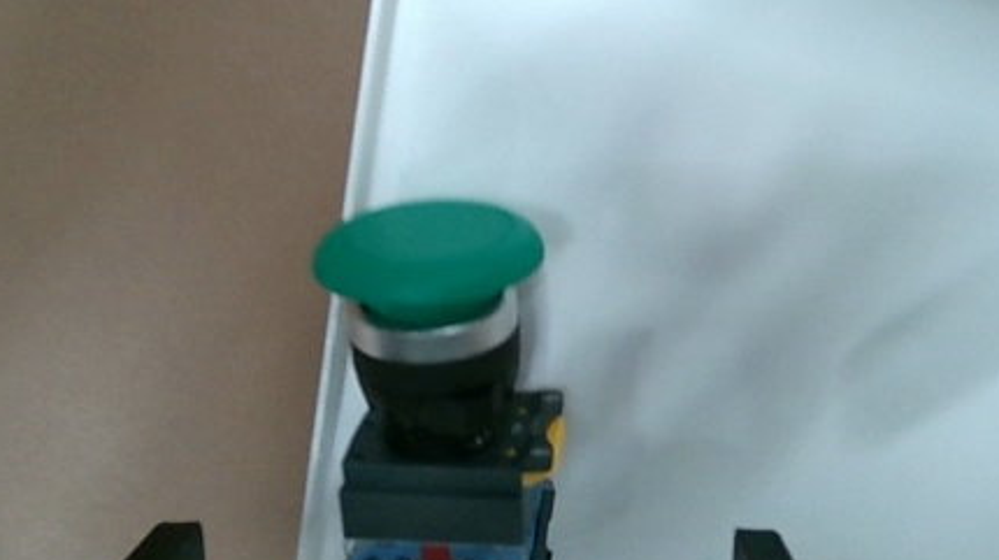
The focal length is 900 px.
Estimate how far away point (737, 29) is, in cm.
21.5
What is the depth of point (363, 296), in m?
0.188
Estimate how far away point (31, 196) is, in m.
0.264
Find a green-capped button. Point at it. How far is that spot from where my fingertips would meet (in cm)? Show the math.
Where the fingertips would meet: at (476, 551), depth ≈ 16.4 cm
Green-capped button: at (428, 266), depth ≈ 18.9 cm
Forward = object depth − fingertip depth = 18.9 − 16.4 = 2.5 cm
Right of the fingertips ≈ -1.2 cm
Down from the fingertips ≈ -5.1 cm
Distance = √(forward² + right² + down²) = √(2.5² + (-1.2)² + (-5.1)²) = 5.8 cm
